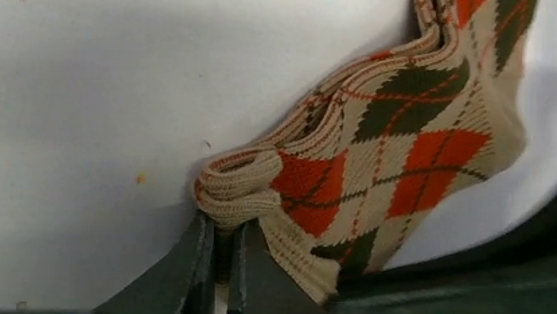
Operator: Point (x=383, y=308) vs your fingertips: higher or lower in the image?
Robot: lower
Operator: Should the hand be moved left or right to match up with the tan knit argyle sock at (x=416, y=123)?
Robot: right
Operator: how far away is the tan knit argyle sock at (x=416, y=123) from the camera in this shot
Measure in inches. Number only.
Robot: 7.7
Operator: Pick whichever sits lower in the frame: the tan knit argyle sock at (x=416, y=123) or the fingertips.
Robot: the fingertips
